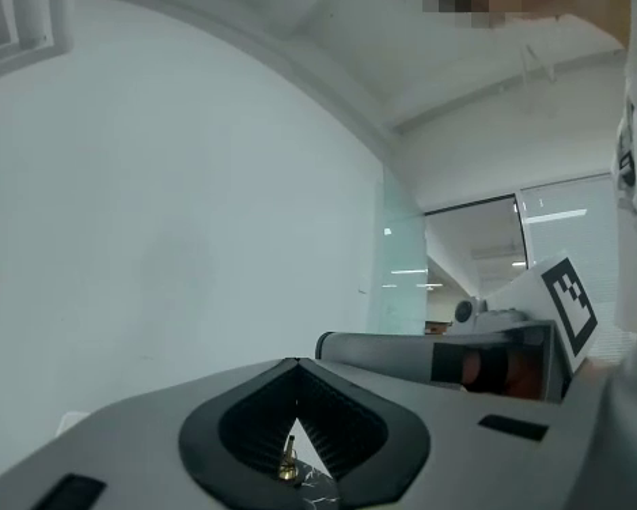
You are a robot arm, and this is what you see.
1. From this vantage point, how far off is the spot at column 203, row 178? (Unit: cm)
66.5cm.
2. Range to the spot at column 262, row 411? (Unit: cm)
6.9cm.
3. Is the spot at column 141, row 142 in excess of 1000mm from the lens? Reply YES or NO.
NO.
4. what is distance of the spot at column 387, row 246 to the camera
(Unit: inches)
56.2in.
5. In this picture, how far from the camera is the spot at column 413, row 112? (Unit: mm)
1859mm.
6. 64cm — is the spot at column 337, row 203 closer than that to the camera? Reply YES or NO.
NO.
